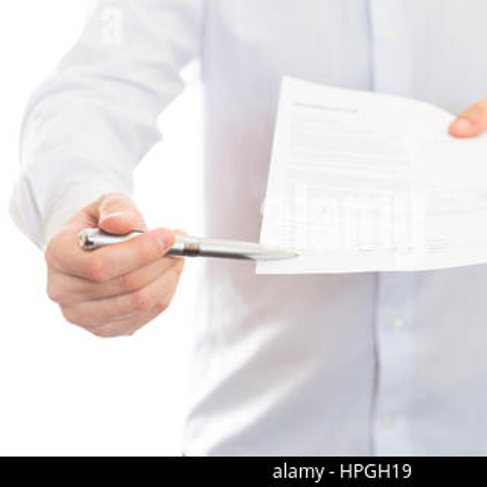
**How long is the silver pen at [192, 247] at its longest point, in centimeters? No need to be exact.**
13

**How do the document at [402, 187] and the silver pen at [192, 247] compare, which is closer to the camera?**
silver pen

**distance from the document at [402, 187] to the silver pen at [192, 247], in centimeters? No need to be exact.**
17

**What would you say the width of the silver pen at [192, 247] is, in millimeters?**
11

